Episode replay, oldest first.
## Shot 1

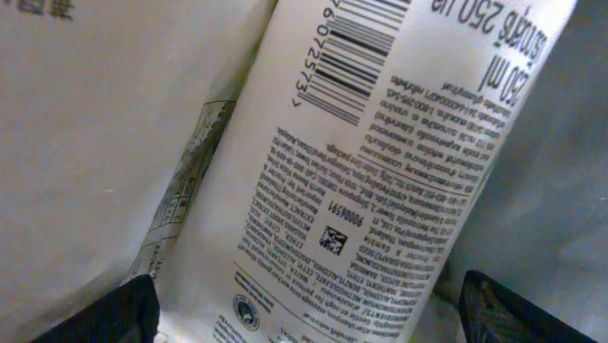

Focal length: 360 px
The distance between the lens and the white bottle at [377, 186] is 68 mm.
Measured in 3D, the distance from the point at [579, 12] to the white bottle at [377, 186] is 61 mm.
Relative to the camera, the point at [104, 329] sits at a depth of 74 mm.
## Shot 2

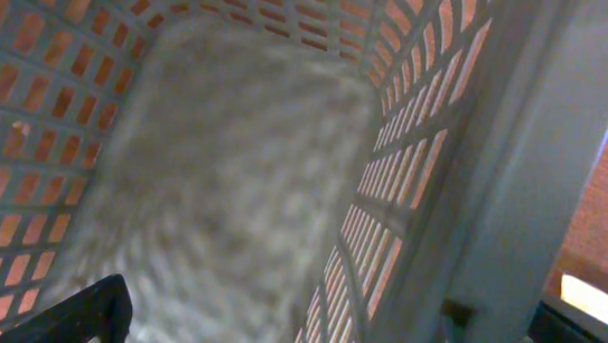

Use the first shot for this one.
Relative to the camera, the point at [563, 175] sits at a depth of 85 mm.
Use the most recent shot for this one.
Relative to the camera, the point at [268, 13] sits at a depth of 277 mm.
